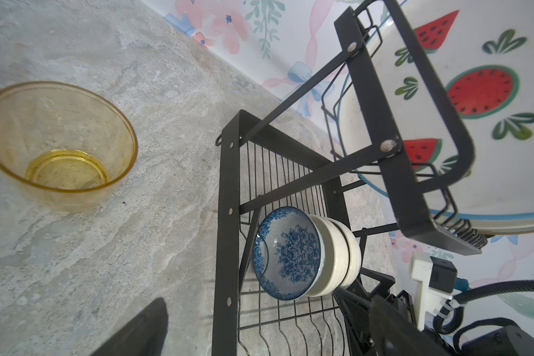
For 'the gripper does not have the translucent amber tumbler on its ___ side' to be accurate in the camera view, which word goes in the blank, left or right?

Right.

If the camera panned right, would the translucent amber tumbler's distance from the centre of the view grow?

Yes.

